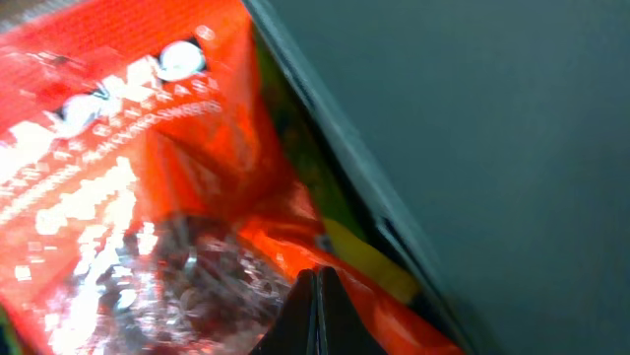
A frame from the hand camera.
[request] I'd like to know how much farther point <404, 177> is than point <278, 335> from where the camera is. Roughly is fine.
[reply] Point <404, 177> is 3 centimetres farther back.
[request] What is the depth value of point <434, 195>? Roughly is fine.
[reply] I'd say 9 centimetres.
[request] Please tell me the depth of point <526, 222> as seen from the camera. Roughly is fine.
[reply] Looks like 10 centimetres.
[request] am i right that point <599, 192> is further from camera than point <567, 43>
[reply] No.
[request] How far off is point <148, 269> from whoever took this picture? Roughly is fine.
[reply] Roughly 9 centimetres.
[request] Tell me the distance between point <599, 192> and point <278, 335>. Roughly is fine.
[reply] roughly 12 centimetres
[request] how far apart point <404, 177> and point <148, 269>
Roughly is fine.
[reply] The distance is about 8 centimetres.
